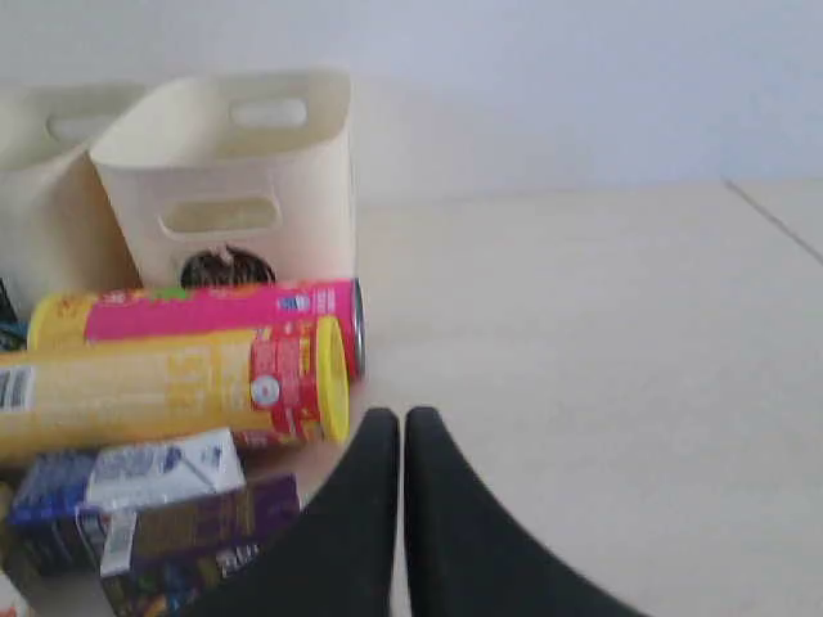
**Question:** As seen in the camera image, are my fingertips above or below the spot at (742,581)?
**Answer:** above

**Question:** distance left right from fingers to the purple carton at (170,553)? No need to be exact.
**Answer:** left by 10 cm

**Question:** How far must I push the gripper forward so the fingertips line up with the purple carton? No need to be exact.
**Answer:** 12 cm

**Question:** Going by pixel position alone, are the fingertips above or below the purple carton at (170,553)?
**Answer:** above

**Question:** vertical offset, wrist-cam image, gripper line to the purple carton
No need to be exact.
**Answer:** down by 14 cm

